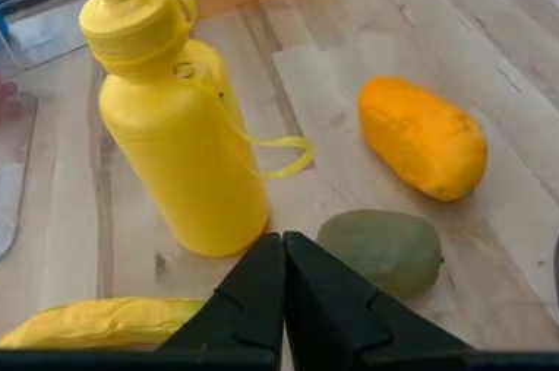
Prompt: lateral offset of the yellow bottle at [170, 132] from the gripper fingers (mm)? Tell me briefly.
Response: Just about 45 mm to the left.

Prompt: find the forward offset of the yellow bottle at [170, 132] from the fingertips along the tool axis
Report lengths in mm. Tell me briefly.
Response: 130 mm or so.

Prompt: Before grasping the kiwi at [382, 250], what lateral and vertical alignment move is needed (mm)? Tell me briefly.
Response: 66 mm to the right and 74 mm down, roughly.

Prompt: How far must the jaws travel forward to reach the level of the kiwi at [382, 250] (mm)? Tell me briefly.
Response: Approx. 128 mm.

